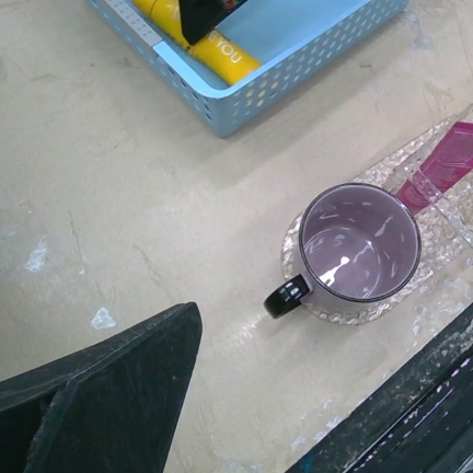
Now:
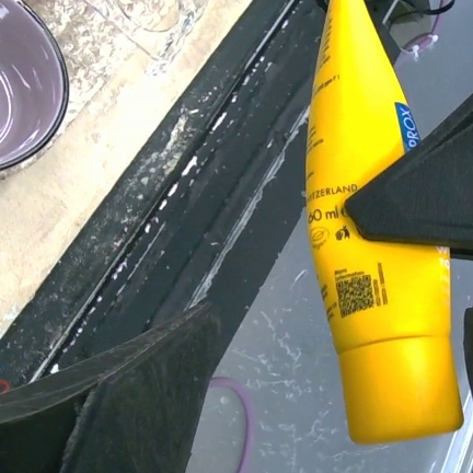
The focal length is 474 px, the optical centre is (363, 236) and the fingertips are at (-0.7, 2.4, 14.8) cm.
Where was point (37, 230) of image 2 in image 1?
[365, 366]
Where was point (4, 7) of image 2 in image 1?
[393, 215]
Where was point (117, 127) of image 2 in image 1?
[435, 306]
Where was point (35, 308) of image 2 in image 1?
[345, 428]
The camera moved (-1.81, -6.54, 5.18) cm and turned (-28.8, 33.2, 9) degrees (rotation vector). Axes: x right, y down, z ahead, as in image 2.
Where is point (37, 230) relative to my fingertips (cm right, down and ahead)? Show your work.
Match in image 1: (365, 366)
Lens distortion: small
With the camera's turn undone = (365, 366) rotated by (28.8, -33.2, -9) degrees = (57, 141)
Parallax in y = 141 - 230 = -89 px
Pixels from centre = 141 - 236 = -95 px
Depth = (focal length * move down - pixels from centre * move ahead) / parallax = (474 * (-6.54) - (-95) * 5.18) / (-89) = (-3099.96 - (-492.1)) / (-89) = -2607.86 / (-89) = 29.3 cm
Right of the camera: about -20.4 cm
Down from the camera: about -0.4 cm
Offset = (right, down, depth) - fingertips = (-20.4, -0.4, 29.3) - (-0.7, 2.4, 14.8) = (-19.7, -2.8, 14.5) cm
Between the fingers? no
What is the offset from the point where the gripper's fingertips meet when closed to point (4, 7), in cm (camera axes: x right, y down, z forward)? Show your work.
Match in image 1: (393, 215)
Lens distortion: small
With the camera's turn undone = (393, 215) rotated by (28.8, -33.2, -9) degrees = (33, -67)
Parallax in y = -67 - 7 = -74 px
Pixels from centre = -67 - 236 = -303 px
Depth = (focal length * move down - pixels from centre * move ahead) / parallax = (474 * (-6.54) - (-303) * 5.18) / (-74) = (-3099.96 - (-1569.54)) / (-74) = -1530.42 / (-74) = 20.7 cm
Right of the camera: about -15.9 cm
Down from the camera: about -10.2 cm
Offset = (right, down, depth) - fingertips = (-15.9, -10.2, 20.7) - (-0.7, 2.4, 14.8) = (-15.2, -12.6, 5.9) cm
Between the fingers? no
